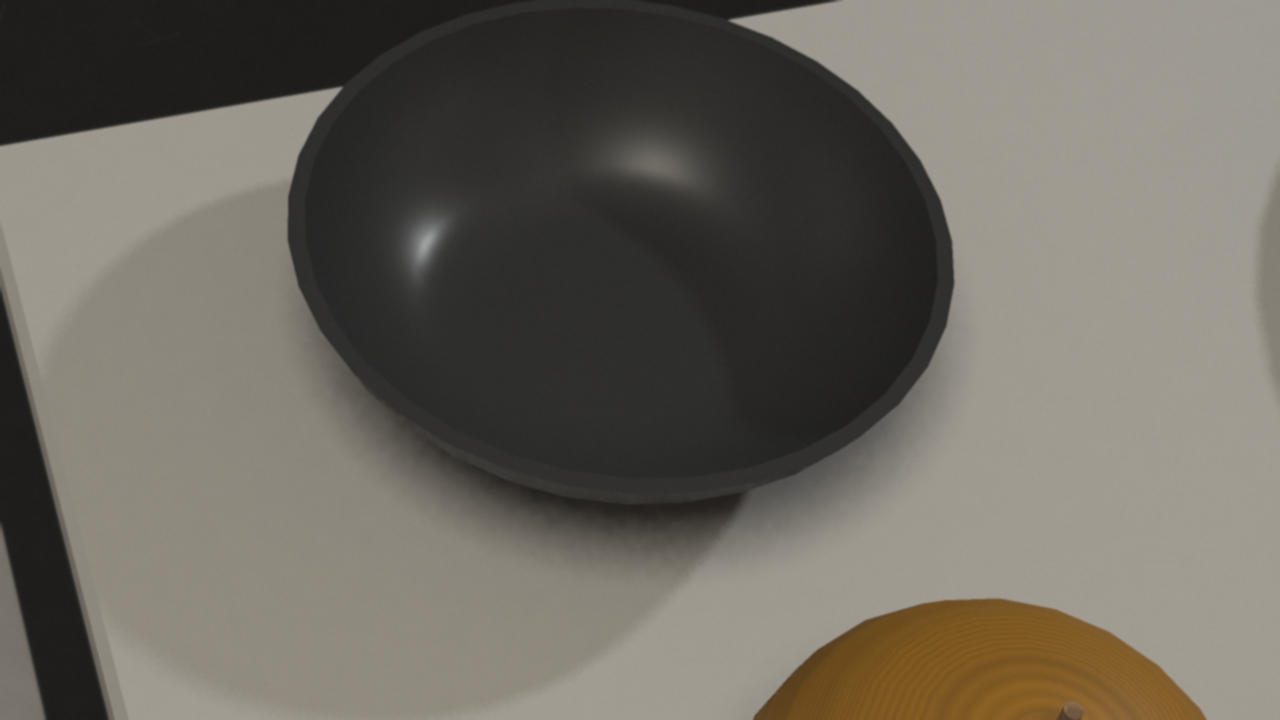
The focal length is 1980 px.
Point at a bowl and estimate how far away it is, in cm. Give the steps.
Position in the image: (620, 249)
Opposite edges: (290, 252), (952, 252)
Apparent size = 952 - 290 = 662 px
Real size ≈ 11.7 cm
Distance from the camera = focal length · real size / apparent size = 1980 · 11.7 / 662 = 35.0 cm
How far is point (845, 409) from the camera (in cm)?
34.6
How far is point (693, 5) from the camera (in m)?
0.598
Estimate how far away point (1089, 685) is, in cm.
25.8
